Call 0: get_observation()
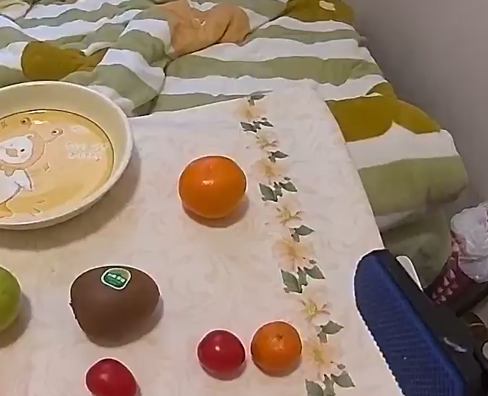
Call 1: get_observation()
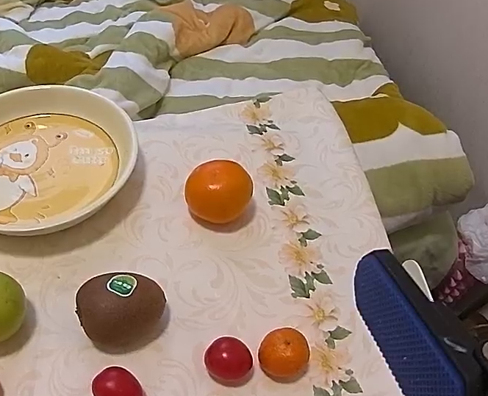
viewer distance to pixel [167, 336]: 32.5 centimeters.
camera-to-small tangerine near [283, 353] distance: 30.1 centimeters.
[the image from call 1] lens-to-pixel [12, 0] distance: 97.0 centimeters.
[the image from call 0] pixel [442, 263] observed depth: 78.0 centimeters.
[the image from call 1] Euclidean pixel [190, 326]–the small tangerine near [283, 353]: 7.6 centimeters.
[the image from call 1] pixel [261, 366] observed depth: 31.5 centimeters.
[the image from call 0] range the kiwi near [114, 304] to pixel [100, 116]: 23.0 centimeters.
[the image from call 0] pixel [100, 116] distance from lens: 44.9 centimeters.
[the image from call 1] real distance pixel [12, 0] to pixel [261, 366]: 109.0 centimeters.
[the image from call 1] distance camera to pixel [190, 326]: 33.3 centimeters.
